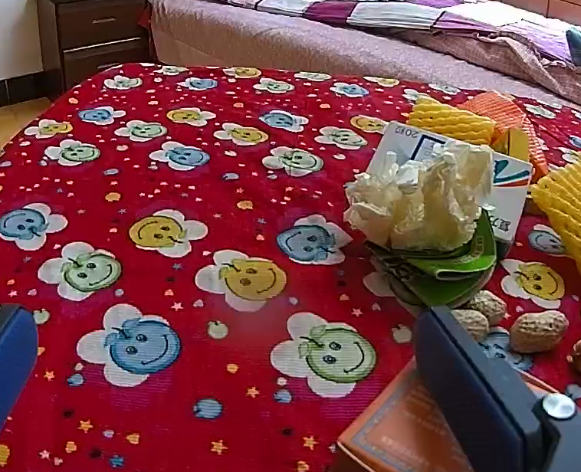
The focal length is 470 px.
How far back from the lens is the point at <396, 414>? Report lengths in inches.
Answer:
4.1 inches
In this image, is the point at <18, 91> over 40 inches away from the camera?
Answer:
yep
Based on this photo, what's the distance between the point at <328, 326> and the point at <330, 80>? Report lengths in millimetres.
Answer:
334 millimetres
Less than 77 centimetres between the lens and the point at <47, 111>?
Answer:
yep
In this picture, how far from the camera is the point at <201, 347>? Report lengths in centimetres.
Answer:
17.2 centimetres
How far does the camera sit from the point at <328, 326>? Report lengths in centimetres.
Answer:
18.5 centimetres
